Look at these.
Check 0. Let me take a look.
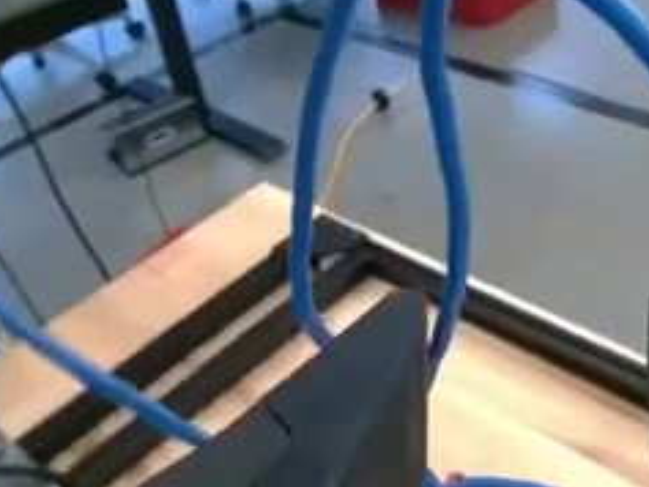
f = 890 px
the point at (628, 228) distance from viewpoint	6.3 feet
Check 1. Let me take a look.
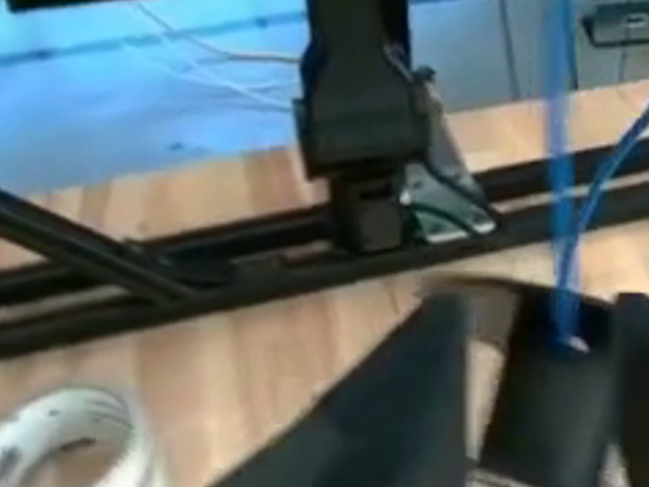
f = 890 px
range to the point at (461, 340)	0.3 feet
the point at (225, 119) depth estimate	7.5 feet
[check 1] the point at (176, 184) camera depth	2.5 feet
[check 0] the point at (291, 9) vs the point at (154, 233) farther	the point at (291, 9)
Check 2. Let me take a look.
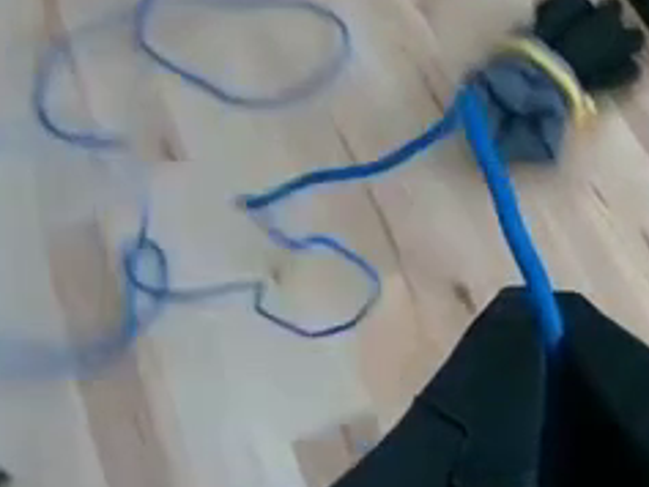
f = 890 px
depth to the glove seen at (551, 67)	1.7 feet
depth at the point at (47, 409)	1.5 feet
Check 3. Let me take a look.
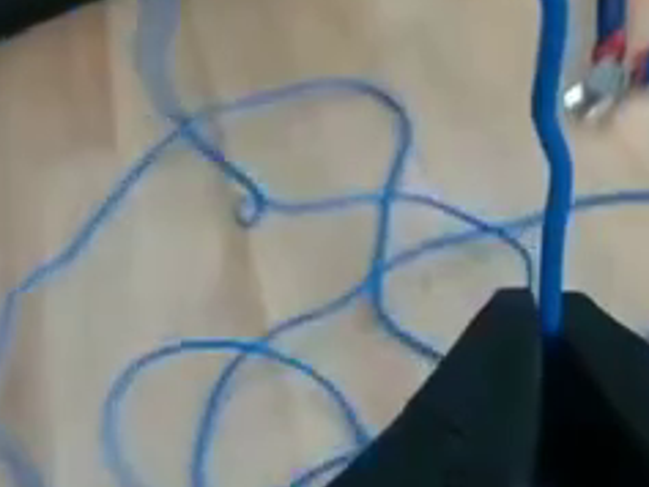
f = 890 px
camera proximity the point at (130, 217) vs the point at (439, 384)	the point at (439, 384)
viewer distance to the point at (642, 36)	1.1 feet
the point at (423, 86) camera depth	1.2 feet
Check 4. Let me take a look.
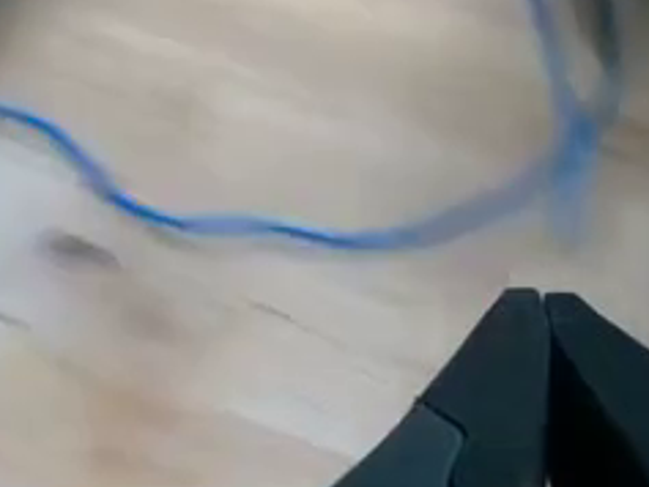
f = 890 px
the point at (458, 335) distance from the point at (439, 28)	0.3 feet
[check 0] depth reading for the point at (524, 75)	8.3 feet
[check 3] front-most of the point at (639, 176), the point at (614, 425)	the point at (614, 425)
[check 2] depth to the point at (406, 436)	0.2 feet
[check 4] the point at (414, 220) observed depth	0.8 feet
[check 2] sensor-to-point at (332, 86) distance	1.8 feet
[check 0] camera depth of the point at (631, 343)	5.4 feet
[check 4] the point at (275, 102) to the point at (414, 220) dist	0.2 feet
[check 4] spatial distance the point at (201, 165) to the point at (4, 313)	0.2 feet
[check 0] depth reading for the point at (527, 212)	6.7 feet
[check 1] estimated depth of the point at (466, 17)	8.4 feet
